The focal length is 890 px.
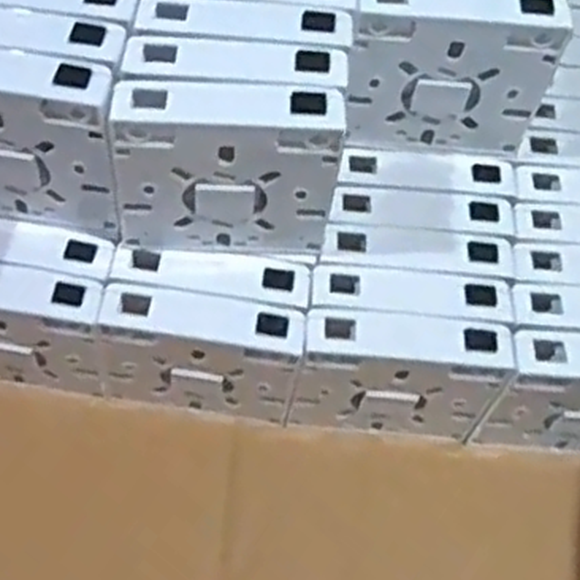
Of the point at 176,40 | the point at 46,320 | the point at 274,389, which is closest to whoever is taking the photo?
the point at 176,40

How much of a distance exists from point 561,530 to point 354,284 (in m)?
0.149

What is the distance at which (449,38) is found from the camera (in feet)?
1.181

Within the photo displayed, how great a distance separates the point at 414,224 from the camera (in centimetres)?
40.6

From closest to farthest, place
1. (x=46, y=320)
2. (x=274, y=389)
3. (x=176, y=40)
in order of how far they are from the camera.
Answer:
(x=176, y=40), (x=46, y=320), (x=274, y=389)

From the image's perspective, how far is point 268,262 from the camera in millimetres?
388

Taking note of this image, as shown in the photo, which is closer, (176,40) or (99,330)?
(176,40)

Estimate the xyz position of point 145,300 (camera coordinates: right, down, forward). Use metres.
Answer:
(-0.061, 0.004, 0.374)

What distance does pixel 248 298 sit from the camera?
379mm

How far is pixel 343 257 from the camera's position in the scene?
1.294 ft

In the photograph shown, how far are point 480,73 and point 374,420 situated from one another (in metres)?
0.171

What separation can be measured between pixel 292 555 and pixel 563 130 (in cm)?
23.7

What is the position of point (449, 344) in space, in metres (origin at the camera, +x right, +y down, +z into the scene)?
(0.065, 0.021, 0.380)

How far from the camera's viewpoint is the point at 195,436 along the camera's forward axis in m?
0.441

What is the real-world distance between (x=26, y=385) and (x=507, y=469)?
0.765ft

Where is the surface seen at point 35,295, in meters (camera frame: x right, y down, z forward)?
(-0.106, 0.002, 0.367)

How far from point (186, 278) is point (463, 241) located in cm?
12.5

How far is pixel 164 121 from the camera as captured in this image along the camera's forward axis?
0.314m

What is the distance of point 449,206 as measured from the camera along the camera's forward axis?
0.412 metres

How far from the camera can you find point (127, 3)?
0.333 metres

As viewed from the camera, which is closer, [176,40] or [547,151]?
[176,40]

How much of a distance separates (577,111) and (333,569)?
0.807ft
